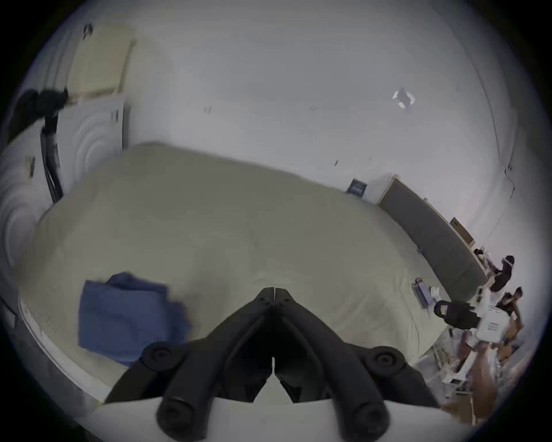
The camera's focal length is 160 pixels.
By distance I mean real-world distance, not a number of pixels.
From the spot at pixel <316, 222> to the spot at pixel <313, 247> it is 16.9 centimeters.
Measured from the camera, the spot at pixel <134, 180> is 45.3 centimeters away.
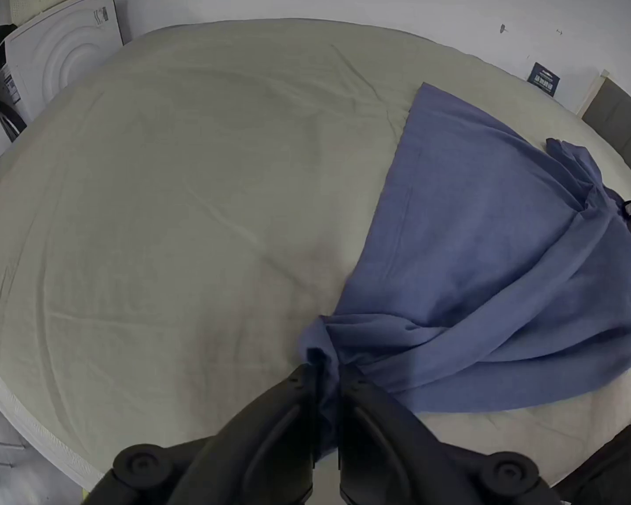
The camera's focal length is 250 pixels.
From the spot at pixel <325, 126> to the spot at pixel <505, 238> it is 18.0 centimeters.
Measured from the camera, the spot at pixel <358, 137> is 20.0 centimeters away.
